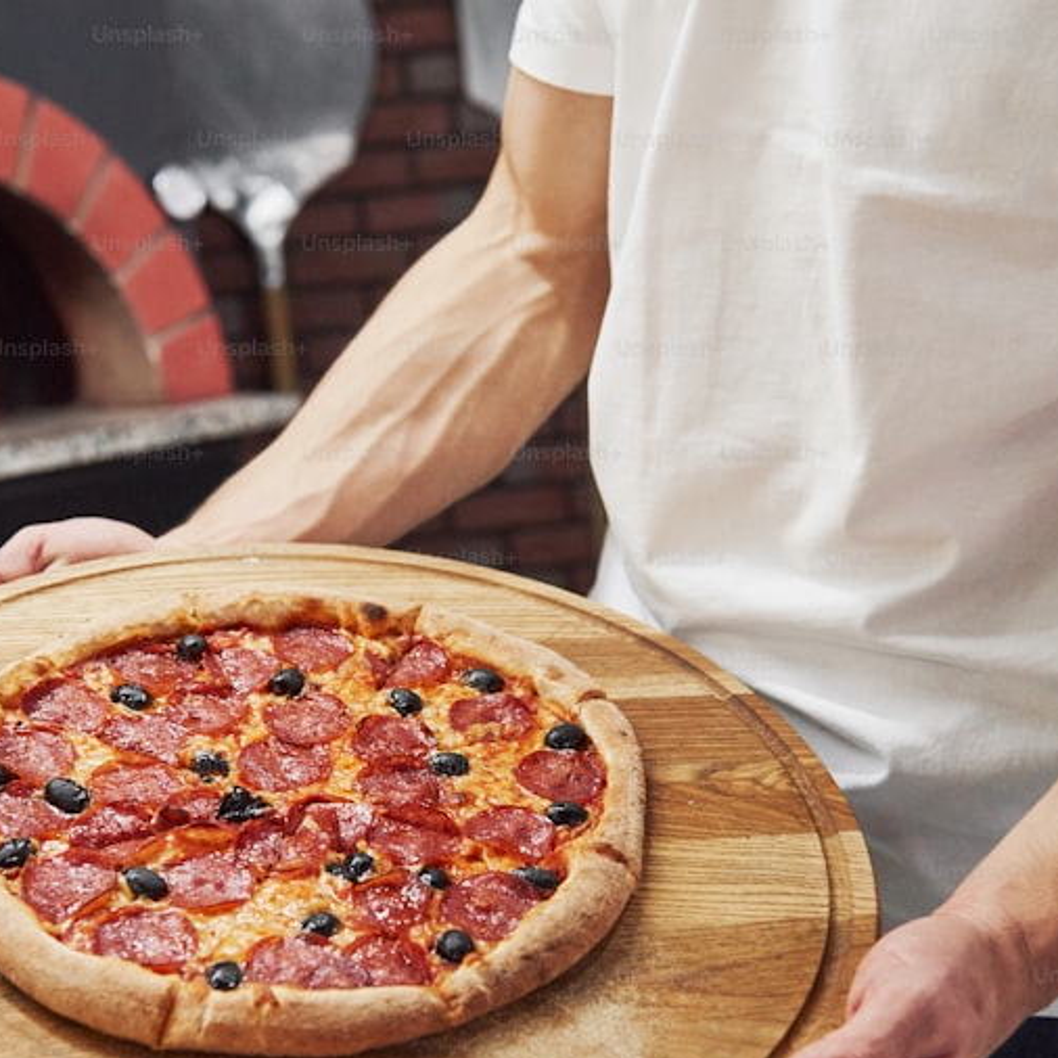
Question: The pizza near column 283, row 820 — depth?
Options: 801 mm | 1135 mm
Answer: 1135 mm

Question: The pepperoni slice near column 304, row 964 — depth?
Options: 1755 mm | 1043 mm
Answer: 1043 mm

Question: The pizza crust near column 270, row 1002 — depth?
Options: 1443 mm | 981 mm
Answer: 981 mm

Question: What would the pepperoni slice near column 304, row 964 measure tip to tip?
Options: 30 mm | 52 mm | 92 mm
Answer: 52 mm

